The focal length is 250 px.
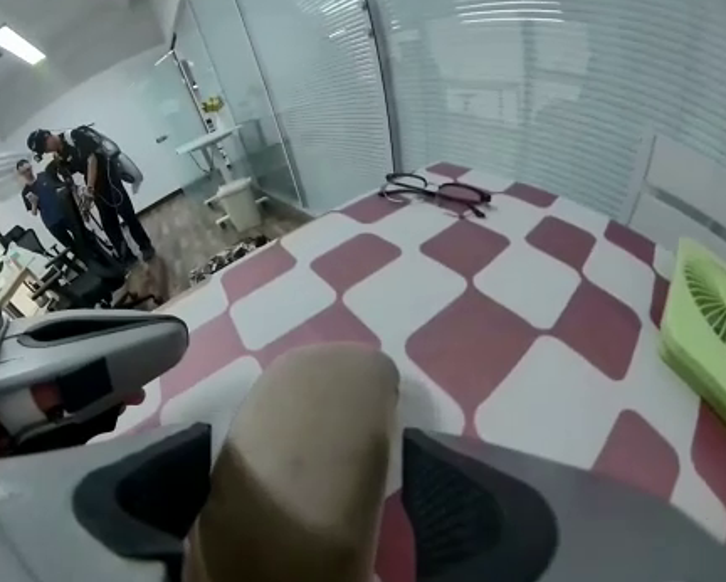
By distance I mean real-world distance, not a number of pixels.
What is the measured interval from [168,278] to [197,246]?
1.489 feet

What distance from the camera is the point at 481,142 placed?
745 mm

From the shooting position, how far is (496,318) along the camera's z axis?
0.593 ft

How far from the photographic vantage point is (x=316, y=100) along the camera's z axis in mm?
1174

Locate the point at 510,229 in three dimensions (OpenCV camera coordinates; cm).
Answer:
(15.5, -6.4, 25.7)

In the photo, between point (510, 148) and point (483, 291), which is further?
point (510, 148)

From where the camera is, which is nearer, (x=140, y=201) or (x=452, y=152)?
(x=452, y=152)

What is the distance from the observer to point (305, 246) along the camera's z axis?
0.280 meters

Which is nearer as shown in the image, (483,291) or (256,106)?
(483,291)

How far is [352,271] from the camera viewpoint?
0.237 metres

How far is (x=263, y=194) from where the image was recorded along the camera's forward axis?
102.97 inches

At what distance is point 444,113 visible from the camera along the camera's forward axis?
77.6 centimetres

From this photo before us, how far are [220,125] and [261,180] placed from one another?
0.784 m

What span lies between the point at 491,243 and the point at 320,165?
61.13 inches

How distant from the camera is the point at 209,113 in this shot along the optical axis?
1704mm

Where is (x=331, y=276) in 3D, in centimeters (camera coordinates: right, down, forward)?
(-2.8, -1.3, 23.5)

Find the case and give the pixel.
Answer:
[294,507]

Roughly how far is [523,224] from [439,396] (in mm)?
218
